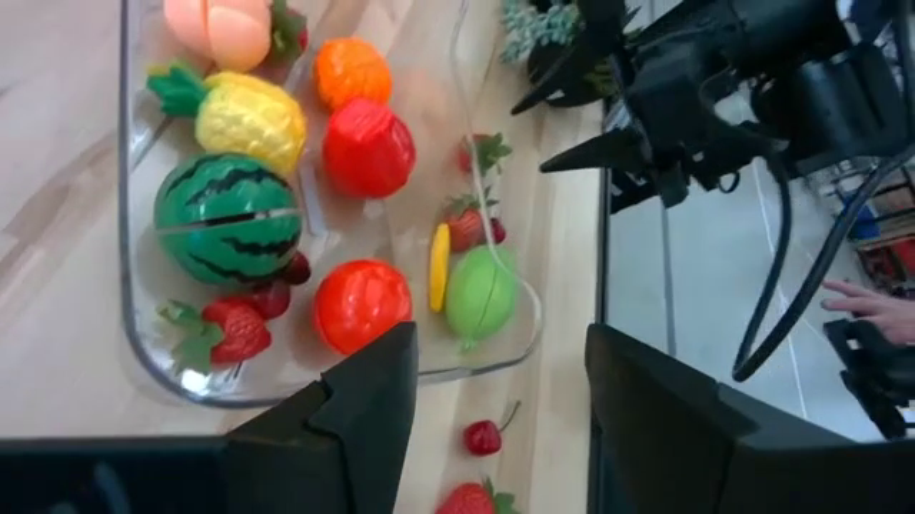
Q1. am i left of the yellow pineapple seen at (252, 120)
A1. no

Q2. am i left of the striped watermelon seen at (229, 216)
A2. no

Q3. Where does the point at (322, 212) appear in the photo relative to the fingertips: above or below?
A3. above

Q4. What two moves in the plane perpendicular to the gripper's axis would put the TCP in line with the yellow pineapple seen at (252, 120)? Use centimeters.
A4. left: 11 cm / up: 4 cm

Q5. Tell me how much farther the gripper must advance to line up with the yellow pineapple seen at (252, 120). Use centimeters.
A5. 14 cm

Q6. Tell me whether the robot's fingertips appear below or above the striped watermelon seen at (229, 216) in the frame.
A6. below

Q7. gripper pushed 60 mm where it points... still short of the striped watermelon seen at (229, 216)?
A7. yes

